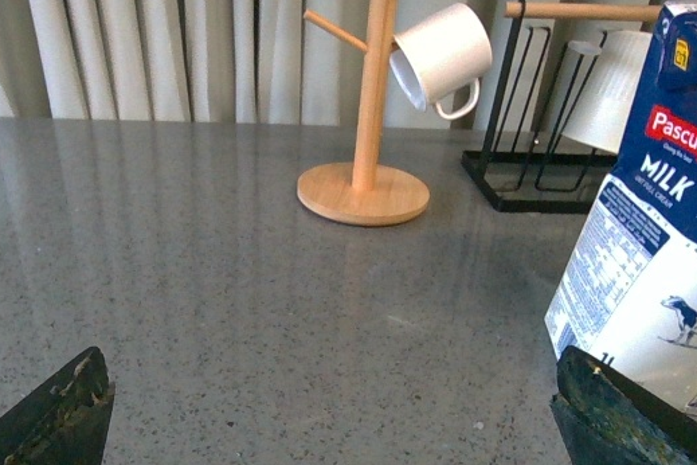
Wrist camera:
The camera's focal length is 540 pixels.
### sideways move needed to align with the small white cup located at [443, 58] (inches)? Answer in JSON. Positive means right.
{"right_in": 5.0}

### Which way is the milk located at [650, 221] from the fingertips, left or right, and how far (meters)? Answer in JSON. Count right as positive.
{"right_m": 0.174}

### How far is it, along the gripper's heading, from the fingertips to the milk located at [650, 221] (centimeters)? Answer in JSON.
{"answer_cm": 15.1}

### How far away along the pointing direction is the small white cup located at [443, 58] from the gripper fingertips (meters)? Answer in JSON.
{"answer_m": 0.369}

